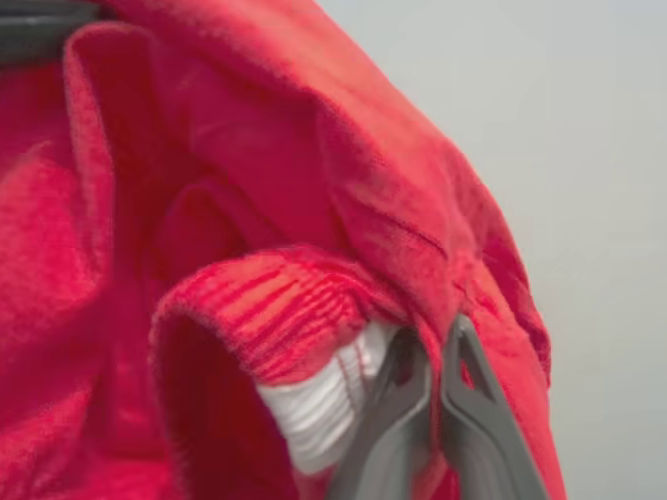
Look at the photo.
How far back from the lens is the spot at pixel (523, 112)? 21.5 in
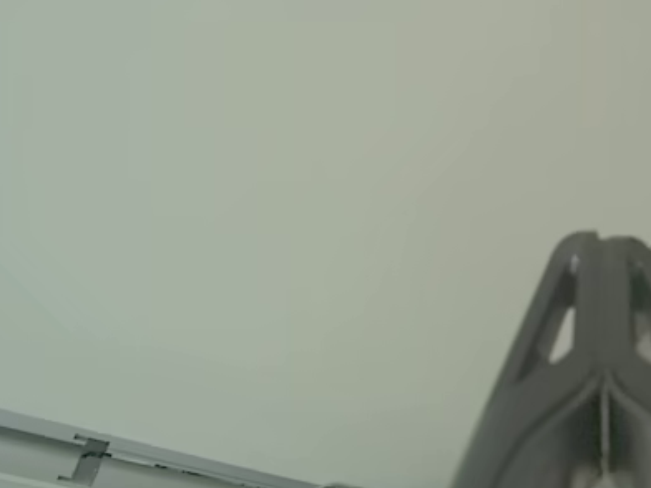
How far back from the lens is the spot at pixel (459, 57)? 24.9 in
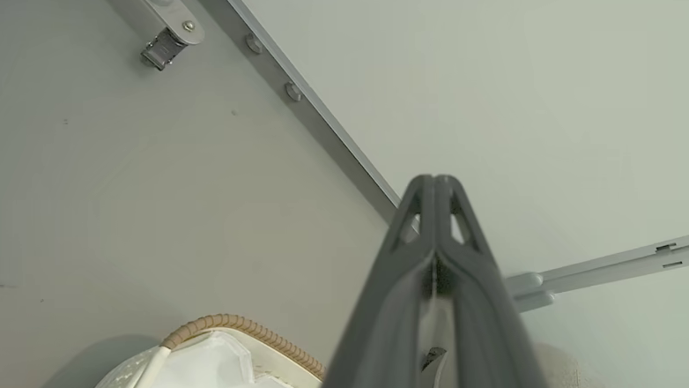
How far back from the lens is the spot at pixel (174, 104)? 21.6 in
